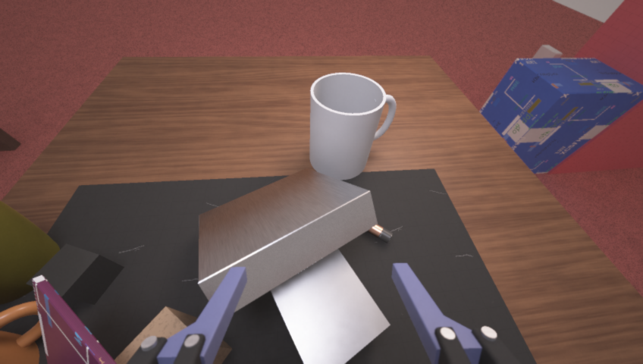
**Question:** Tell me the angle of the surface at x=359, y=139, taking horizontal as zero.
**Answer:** 90°

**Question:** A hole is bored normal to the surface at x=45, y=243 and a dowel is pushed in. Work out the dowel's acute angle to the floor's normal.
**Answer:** 79°

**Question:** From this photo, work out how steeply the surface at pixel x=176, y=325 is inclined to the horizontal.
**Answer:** 0°

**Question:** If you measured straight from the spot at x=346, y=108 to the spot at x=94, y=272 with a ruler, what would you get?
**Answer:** 34 centimeters

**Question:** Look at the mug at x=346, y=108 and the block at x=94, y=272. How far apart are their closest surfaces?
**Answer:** 25 centimeters

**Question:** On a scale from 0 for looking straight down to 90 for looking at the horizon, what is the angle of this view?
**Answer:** 37°

